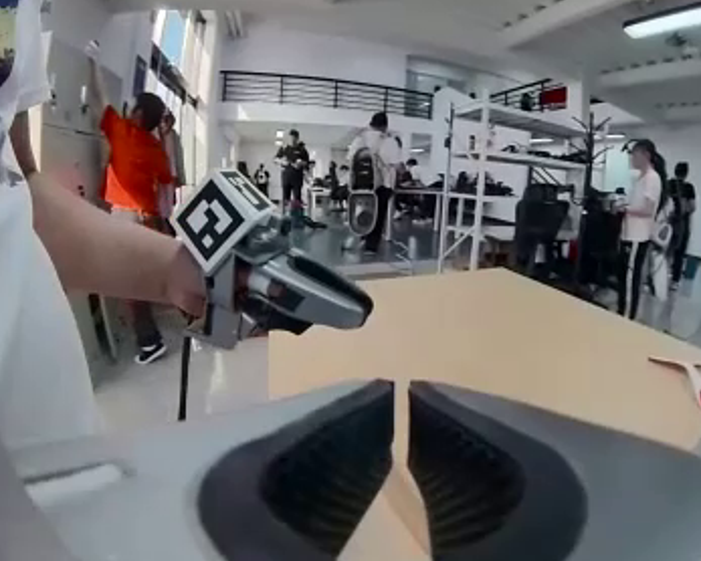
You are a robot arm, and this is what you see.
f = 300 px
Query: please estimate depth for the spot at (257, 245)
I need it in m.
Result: about 0.276 m
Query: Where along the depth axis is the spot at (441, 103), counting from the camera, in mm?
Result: about 5395 mm
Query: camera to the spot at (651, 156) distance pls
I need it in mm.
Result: about 1516 mm
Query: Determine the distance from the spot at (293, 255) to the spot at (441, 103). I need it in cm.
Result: about 650.5 cm
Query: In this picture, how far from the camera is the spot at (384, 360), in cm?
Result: about 68.9 cm
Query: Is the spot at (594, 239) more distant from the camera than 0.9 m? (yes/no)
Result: yes
